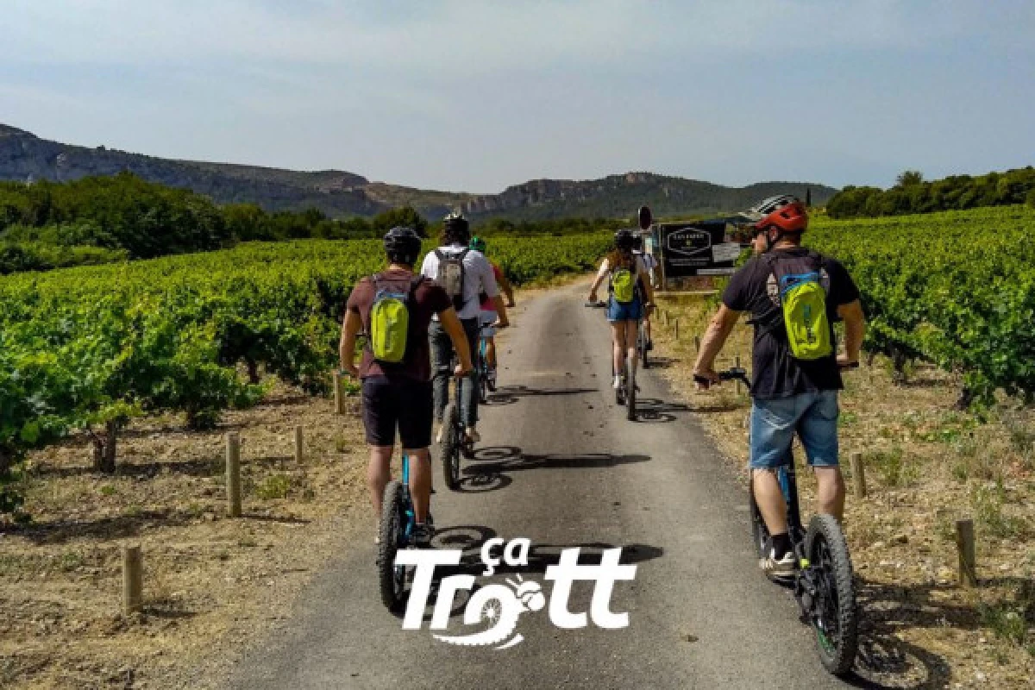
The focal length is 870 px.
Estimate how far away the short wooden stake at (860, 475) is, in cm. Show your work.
Edge pixels: (855, 452), (861, 498)
Actual size ≈ 40.0 cm
Apparent size = sqrt((861 - 855)^2 + (498 - 452)^2) = 46 px
Depth = focal length * actual size / apparent size = 870 * 40.0 / 46 = 756.5 cm
